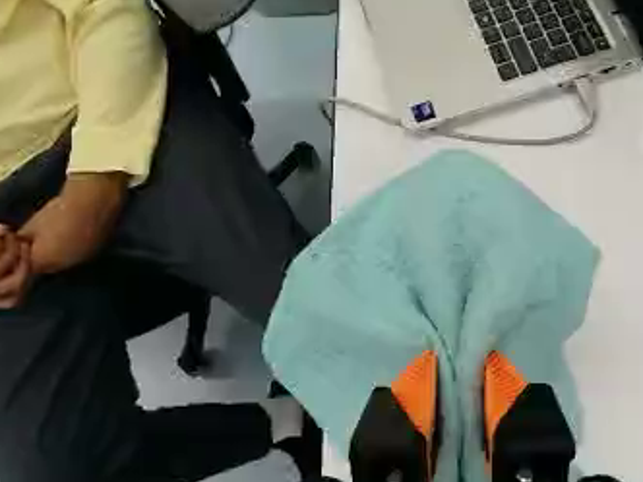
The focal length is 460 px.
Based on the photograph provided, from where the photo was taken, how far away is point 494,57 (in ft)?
1.327

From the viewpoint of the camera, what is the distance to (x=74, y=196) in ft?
2.147

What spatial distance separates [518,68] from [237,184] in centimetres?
39.9

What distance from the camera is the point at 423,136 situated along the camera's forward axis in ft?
1.344

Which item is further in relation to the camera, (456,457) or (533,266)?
(533,266)

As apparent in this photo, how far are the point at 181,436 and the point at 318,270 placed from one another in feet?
1.999

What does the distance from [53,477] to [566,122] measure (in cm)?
69.7

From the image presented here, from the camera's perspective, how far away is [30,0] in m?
0.680

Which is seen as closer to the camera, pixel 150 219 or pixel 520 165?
pixel 520 165

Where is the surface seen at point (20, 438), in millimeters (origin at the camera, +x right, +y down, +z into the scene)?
(-341, 235, 628)

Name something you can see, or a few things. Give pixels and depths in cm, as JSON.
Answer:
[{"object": "green towel", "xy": [465, 244], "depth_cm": 18.0}]

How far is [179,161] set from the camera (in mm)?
681

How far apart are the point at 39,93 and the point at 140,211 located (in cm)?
17.8

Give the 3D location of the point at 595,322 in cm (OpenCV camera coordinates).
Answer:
(19.8, 5.8, 29.8)

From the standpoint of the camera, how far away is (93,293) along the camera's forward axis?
2.236ft

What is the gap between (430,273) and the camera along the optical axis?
0.177 metres

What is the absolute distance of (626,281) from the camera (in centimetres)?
30.2

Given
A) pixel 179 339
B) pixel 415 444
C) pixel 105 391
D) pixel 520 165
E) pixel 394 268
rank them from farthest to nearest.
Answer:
pixel 179 339 → pixel 105 391 → pixel 520 165 → pixel 394 268 → pixel 415 444
